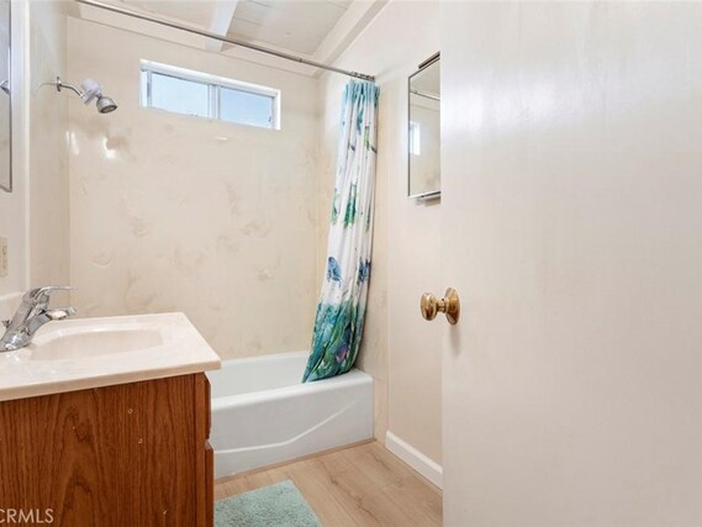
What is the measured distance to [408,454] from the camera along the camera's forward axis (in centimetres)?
175

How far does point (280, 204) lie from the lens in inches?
98.5

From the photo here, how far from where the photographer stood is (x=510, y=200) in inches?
23.4

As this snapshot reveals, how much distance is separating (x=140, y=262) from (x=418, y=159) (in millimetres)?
1760

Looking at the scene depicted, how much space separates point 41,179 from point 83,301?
0.84 metres

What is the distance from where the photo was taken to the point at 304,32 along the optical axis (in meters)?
2.30

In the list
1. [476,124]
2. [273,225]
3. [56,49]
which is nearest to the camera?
[476,124]

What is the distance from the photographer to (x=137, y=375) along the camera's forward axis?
0.72 meters

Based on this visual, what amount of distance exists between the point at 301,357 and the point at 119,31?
7.80ft

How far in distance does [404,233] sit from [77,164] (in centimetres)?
190

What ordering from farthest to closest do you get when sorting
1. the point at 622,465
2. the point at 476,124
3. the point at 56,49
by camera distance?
1. the point at 56,49
2. the point at 476,124
3. the point at 622,465

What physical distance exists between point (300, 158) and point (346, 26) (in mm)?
880

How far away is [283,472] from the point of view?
66.3 inches

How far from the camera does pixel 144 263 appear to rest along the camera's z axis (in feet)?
6.85

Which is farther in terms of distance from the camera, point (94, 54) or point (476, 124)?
point (94, 54)

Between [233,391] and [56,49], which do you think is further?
[233,391]

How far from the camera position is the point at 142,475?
0.73m

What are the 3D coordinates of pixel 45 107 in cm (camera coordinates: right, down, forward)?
(-135, -68, 145)

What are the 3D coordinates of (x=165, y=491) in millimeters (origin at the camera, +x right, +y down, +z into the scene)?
(-417, 513, 752)

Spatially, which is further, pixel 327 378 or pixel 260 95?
pixel 260 95

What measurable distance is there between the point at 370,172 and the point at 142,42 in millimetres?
1626

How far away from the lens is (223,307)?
2328mm

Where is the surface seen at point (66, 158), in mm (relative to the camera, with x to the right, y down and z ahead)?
(-1581, -581, 1827)
